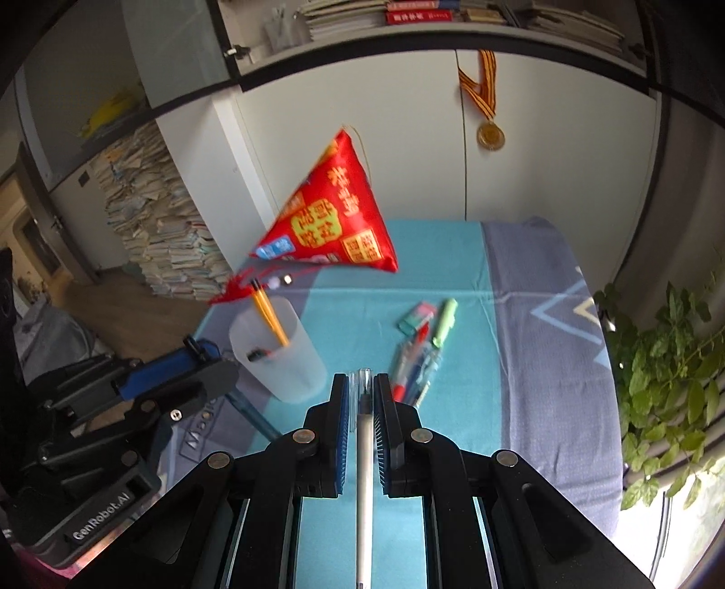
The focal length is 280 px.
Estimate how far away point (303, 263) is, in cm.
44.5
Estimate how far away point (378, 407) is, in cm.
9.8
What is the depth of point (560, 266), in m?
0.33
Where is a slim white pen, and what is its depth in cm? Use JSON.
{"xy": [366, 432], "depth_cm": 11.1}
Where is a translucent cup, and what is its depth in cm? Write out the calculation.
Position in the image: (293, 373)
Edges: (247, 369), (308, 336)
Size in pixels = sqrt((308 - 247)**2 + (369 - 336)**2) = 69 px
True size ~ 6.2 cm
Depth = focal length * true size / size in pixels = 280 * 6.2 / 69 = 25.2 cm
